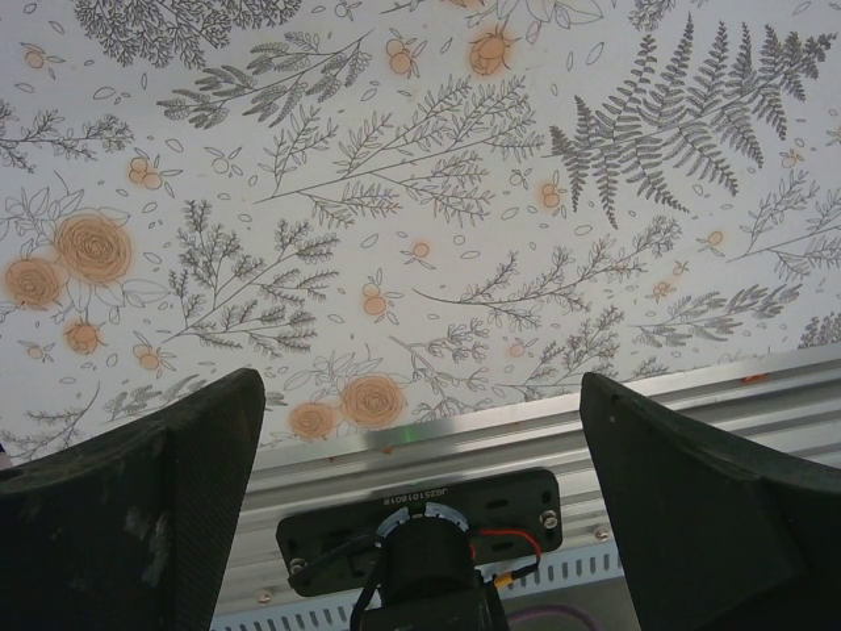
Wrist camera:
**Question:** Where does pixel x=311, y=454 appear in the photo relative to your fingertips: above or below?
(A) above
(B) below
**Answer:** (B) below

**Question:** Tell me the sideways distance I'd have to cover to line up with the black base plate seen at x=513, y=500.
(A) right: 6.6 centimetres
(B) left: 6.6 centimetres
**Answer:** (A) right: 6.6 centimetres

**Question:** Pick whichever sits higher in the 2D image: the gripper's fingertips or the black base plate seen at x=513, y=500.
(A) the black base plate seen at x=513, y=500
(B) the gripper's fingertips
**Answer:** (B) the gripper's fingertips

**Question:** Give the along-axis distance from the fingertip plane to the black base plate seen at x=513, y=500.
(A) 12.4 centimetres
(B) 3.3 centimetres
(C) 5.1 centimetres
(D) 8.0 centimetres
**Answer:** (C) 5.1 centimetres

